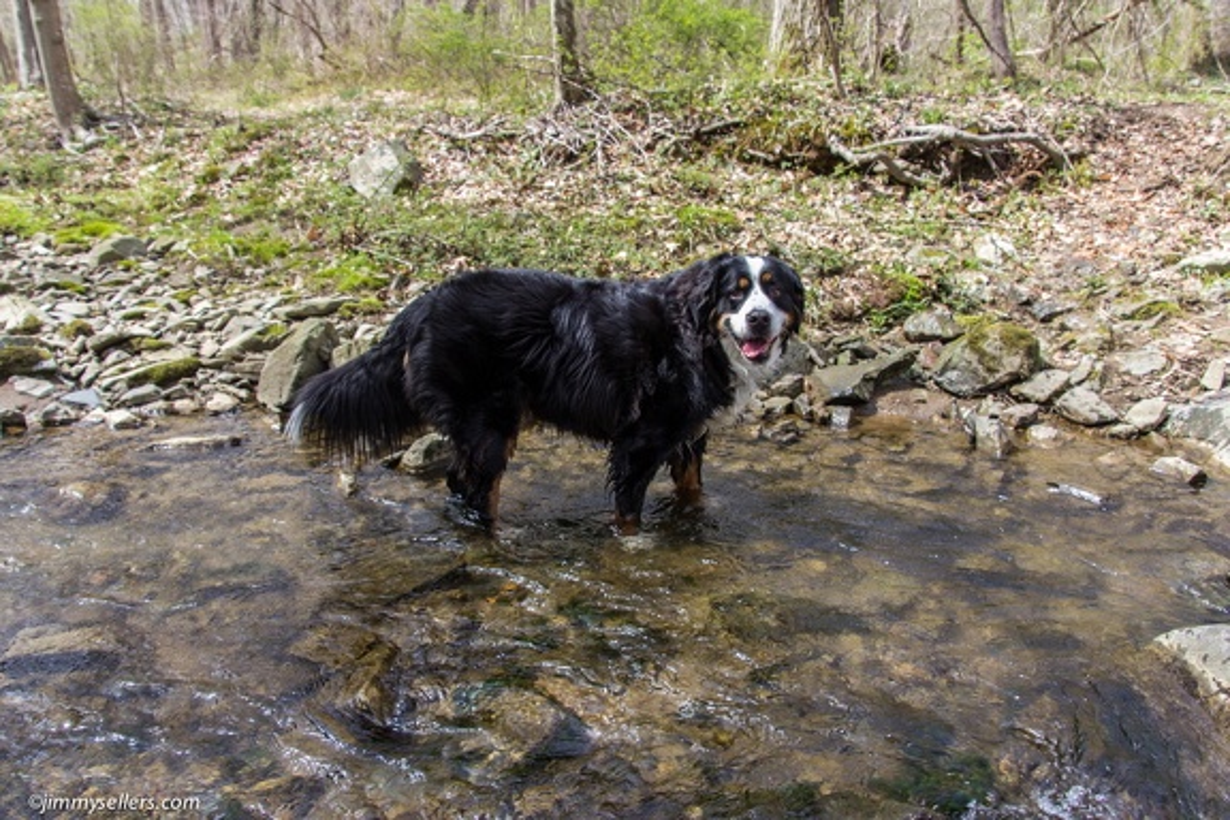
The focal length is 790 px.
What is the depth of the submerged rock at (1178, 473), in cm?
499.6
